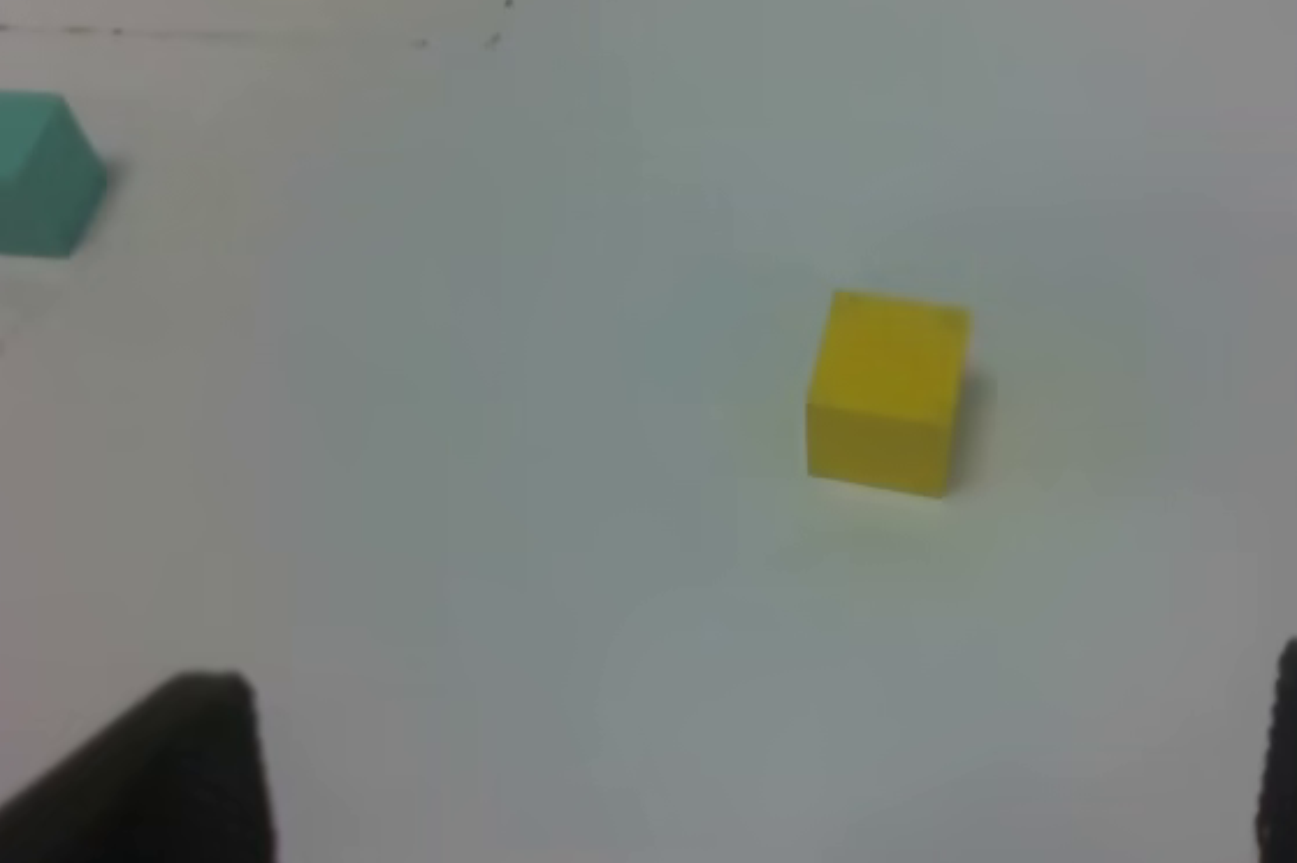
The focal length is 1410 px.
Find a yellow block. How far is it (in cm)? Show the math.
Pixel: (887, 393)
Opposite edges: (870, 485), (899, 299)
Apparent size = sqrt((899 - 870)^2 + (485 - 299)^2) = 188 px
Physical size: about 5.4 cm
Depth = focal length * physical size / apparent size = 1410 * 5.4 / 188 = 40.5 cm
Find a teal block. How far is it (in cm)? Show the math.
Pixel: (26, 172)
Opposite edges: (33, 93), (33, 256)
Apparent size = 256 - 93 = 163 px
Physical size: about 5.4 cm
Depth = focal length * physical size / apparent size = 1410 * 5.4 / 163 = 46.7 cm
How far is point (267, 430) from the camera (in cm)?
43.4
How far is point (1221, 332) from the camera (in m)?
0.44
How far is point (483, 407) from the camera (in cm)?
43.6
